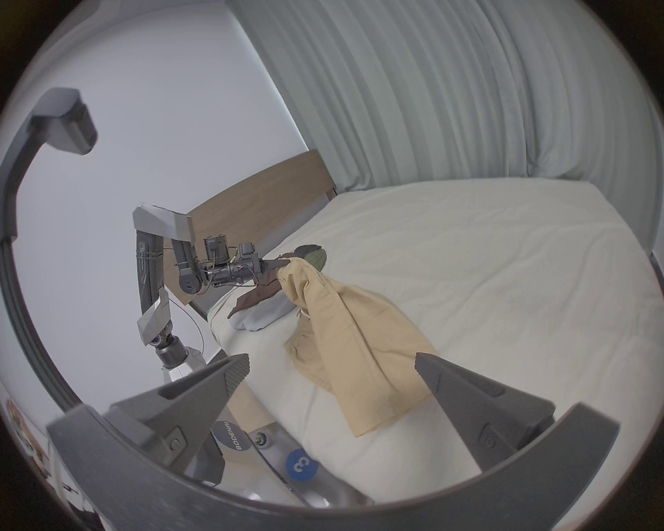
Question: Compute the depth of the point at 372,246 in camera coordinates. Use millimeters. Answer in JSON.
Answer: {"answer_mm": 724}

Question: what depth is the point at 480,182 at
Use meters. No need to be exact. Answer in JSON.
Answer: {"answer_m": 0.80}

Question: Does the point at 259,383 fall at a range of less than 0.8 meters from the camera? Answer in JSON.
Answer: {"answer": true}

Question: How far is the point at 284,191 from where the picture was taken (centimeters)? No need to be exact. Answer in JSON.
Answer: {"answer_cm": 124}

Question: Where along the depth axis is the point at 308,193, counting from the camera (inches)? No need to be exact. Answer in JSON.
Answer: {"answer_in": 55}

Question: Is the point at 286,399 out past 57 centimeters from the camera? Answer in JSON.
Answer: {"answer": false}

